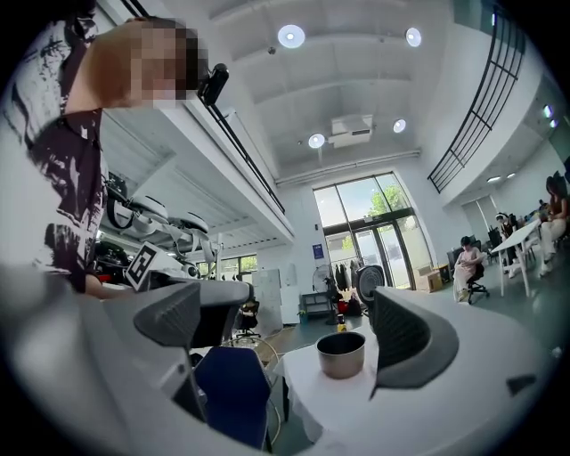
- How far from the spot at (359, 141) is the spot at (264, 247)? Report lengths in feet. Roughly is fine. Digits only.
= 17
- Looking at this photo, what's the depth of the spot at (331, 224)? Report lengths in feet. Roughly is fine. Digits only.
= 15
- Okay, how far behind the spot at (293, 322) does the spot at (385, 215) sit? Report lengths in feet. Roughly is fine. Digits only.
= 3
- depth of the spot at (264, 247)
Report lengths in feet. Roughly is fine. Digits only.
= 15
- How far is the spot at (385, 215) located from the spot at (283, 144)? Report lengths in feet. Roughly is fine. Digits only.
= 15
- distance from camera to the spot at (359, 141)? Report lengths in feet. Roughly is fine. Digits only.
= 13
